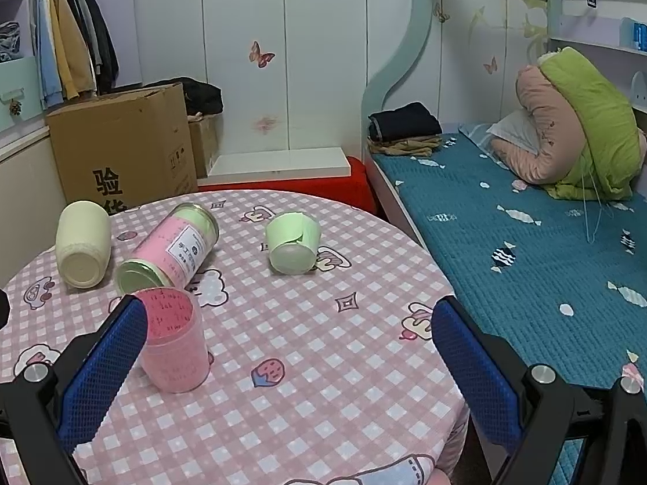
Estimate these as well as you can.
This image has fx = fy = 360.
**With the pink translucent cup at column 174, row 341 as the reference, is the small green cup at column 293, row 242 to its left or right in the image?**
right

**Camera-relative depth: does the teal cover at column 577, row 286 move closer or farther to get to the pink-and-green tin at column 169, row 248?**
closer

**With respect to the camera, is the pink translucent cup at column 174, row 341 moved farther or closer when it's brought to the teal cover at column 577, row 286?**
farther

**Horizontally, relative to the pink translucent cup at column 174, row 341, is the teal cover at column 577, row 286 left or right in the picture?**
right

**would the pink translucent cup at column 174, row 341 travel farther from the camera or closer to it on its way to the small green cup at column 293, row 242?**
farther

